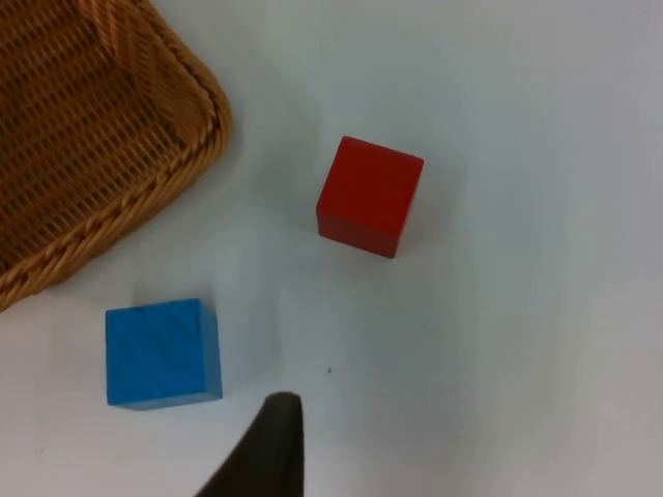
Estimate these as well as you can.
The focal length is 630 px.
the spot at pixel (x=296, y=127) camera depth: 421 mm
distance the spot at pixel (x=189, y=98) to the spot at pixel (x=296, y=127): 82 mm
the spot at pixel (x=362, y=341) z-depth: 378 mm
